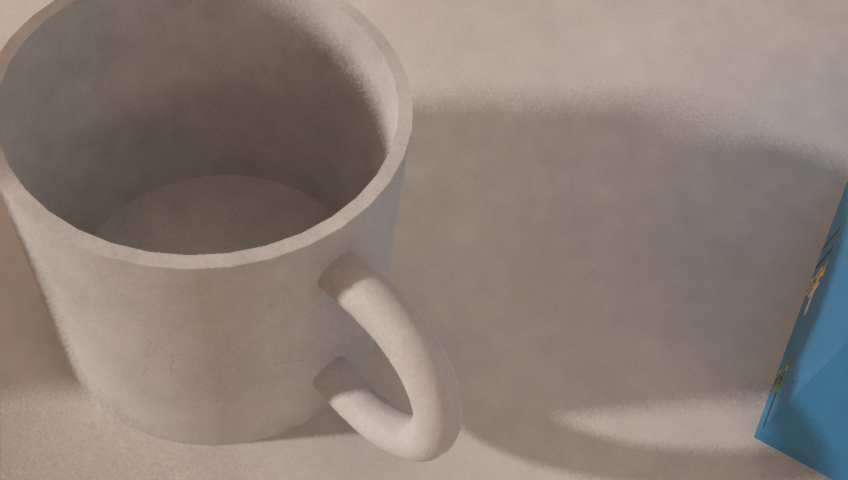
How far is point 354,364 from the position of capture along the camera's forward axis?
0.231 meters

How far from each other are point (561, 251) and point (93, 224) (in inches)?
5.16

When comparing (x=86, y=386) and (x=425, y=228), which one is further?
(x=425, y=228)

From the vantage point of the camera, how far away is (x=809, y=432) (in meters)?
0.230

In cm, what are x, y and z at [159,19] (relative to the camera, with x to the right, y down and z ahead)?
(-6.2, -5.2, 21.7)

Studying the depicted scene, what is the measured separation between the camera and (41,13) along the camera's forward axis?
7.67 inches

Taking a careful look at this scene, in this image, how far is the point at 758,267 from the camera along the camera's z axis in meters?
0.277

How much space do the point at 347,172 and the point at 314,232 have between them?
76 mm

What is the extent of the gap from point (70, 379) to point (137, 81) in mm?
76

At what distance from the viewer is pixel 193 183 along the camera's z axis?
0.868 feet

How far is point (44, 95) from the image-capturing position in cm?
20.4

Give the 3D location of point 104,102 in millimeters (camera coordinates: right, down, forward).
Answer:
(-78, -33, 225)

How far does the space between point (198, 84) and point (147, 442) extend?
0.296 ft

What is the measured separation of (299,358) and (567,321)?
0.286ft

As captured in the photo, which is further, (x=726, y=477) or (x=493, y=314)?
(x=493, y=314)

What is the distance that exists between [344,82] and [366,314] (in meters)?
0.071

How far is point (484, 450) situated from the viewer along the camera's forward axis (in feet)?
0.760

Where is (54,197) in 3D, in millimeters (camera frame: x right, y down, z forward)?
(-88, -10, 221)

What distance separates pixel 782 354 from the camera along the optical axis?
26.0 centimetres

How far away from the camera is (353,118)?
0.747 ft
